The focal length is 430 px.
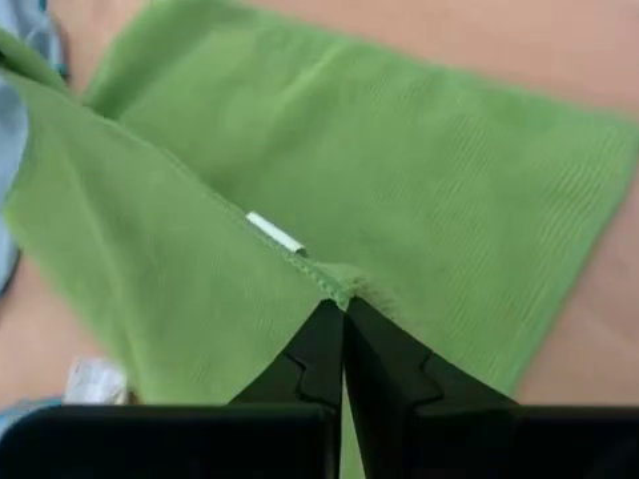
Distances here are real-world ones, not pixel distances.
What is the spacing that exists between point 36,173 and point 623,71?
1.067 ft

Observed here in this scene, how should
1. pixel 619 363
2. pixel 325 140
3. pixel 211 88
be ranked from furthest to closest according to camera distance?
pixel 211 88 → pixel 325 140 → pixel 619 363

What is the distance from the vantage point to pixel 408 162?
18.9cm

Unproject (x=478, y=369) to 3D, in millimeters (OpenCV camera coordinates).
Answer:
(60, 49, 164)

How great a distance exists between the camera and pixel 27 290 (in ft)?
0.958

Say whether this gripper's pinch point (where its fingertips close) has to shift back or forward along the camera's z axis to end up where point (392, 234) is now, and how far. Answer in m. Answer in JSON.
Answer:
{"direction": "forward", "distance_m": 0.077}

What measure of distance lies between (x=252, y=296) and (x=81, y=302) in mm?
126

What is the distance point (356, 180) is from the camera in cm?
19.8

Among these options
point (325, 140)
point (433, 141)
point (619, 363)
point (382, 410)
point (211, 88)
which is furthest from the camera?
point (211, 88)

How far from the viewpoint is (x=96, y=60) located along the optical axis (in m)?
0.299

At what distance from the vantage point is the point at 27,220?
282mm

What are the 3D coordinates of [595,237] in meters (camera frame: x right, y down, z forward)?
(0.098, -0.001, 0.157)

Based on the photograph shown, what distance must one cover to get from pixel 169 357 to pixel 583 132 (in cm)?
21.0

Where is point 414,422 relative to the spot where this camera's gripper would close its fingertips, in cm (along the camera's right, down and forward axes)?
(0.8, 0.5, -5.2)

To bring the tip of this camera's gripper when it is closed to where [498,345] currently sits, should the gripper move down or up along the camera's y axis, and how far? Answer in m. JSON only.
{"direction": "down", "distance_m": 0.020}

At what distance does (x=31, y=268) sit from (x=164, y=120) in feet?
0.493

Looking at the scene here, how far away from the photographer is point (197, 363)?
21.3 centimetres

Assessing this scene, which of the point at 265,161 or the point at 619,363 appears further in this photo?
the point at 265,161

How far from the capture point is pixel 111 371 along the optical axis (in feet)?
0.789

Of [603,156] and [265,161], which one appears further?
[265,161]

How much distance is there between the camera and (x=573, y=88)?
0.168 m

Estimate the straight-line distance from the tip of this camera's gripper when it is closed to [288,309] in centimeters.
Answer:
9.1

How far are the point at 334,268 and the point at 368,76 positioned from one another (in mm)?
92

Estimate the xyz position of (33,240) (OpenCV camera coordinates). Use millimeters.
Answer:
(-194, 0, 280)

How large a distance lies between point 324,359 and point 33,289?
11.70 inches

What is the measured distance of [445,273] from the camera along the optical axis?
17.5cm

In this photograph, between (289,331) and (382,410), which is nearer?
(382,410)
